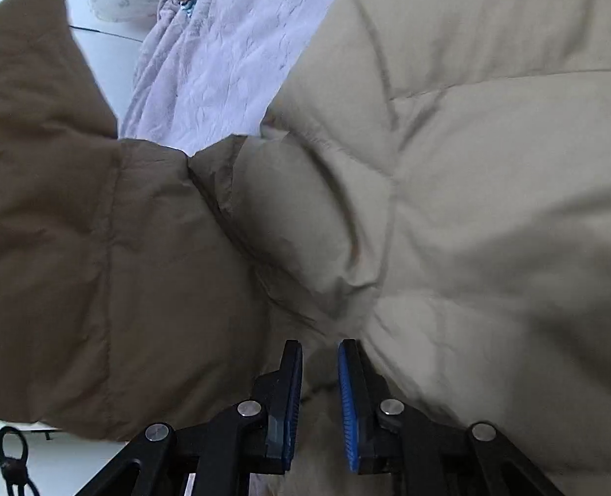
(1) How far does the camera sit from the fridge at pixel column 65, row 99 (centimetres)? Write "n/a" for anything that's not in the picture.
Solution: n/a
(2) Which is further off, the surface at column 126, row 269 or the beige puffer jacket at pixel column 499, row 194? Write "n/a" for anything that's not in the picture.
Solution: The surface at column 126, row 269.
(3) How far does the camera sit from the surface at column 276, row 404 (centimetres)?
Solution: 7.6 centimetres.
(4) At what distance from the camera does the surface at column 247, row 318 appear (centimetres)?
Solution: 13.2 centimetres.
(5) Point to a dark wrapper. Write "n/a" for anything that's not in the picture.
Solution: n/a
